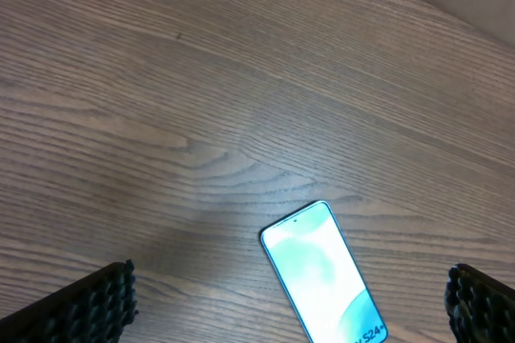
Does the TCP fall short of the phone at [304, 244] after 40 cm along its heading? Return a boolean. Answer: False
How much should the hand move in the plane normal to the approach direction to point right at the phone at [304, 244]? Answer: 2.3 cm to the right; 12.1 cm down
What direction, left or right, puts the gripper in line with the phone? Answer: right
